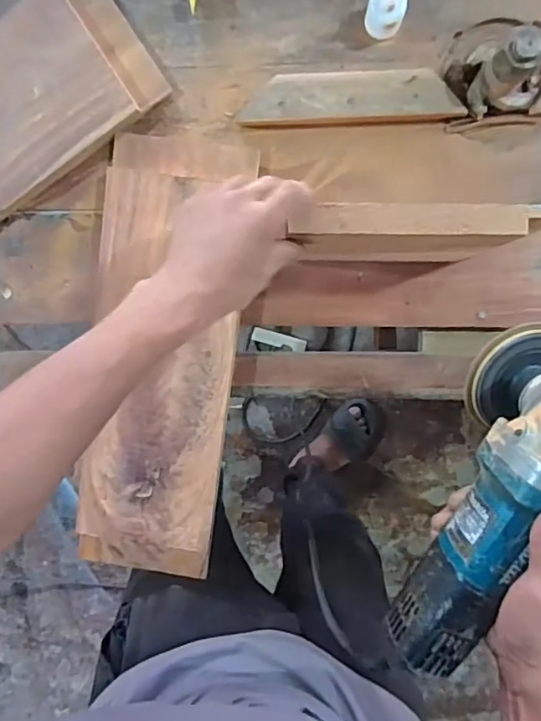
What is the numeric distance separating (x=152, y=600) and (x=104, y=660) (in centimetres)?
7.6

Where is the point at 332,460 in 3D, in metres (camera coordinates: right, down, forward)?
(0.143, 0.233, 1.289)

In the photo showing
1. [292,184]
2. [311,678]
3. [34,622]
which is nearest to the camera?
[292,184]

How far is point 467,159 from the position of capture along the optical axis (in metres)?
0.581

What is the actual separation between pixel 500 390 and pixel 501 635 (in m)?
0.175

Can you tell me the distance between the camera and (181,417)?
614 mm

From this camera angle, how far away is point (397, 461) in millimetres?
1342

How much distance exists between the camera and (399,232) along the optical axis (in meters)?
0.440

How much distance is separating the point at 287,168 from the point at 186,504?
388 mm

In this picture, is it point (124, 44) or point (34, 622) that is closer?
point (124, 44)

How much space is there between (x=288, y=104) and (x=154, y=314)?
31.3 centimetres

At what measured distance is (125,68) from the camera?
0.576 m

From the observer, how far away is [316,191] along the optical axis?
59.5 centimetres

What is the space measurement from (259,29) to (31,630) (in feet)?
5.003

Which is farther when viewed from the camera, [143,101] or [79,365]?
[143,101]

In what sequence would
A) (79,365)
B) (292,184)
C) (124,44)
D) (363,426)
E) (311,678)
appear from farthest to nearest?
(363,426)
(124,44)
(311,678)
(292,184)
(79,365)

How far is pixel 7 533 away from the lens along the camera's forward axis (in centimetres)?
34.8

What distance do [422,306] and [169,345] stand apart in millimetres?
337

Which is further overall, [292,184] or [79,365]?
[292,184]

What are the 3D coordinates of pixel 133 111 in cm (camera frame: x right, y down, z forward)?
(-14.4, -26.1, 58.1)

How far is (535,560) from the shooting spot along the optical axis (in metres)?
0.357

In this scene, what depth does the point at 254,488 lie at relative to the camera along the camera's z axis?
1.382 m

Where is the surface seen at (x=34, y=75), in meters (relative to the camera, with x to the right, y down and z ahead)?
(-0.243, -0.294, 0.572)
